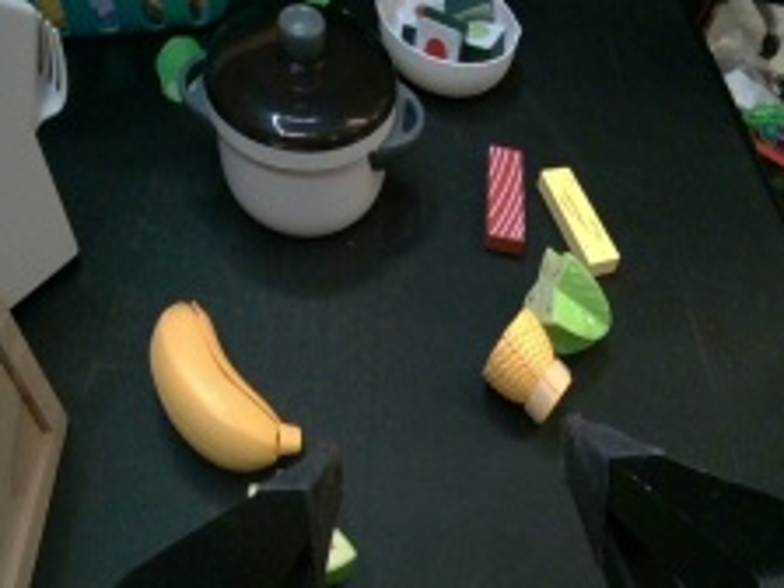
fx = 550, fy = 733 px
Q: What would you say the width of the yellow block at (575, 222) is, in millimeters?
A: About 25 mm.
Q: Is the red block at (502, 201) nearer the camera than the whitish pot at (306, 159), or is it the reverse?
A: The whitish pot.
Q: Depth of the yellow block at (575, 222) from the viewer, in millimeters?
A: About 374 mm.
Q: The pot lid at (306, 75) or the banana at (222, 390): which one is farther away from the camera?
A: The pot lid.
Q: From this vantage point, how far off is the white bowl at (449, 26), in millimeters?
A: About 428 mm.
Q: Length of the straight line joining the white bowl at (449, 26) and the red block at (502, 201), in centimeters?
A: About 13.1 cm.
